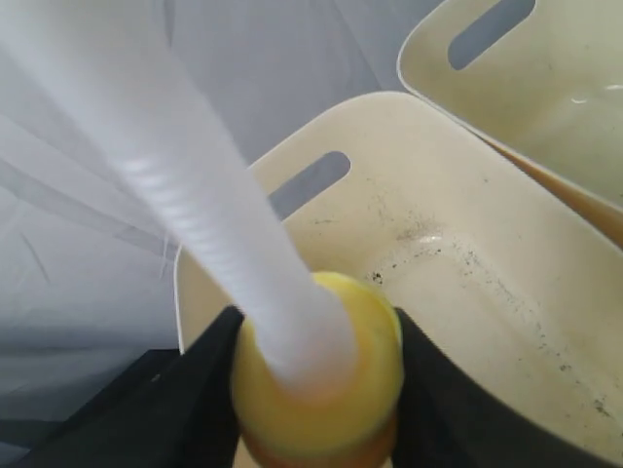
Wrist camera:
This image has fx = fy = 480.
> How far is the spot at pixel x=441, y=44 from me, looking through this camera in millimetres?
About 331mm
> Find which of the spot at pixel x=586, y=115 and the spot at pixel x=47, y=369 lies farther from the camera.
The spot at pixel x=47, y=369
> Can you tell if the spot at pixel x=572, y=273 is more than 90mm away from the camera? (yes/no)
Yes
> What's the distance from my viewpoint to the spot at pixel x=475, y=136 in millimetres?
About 233mm
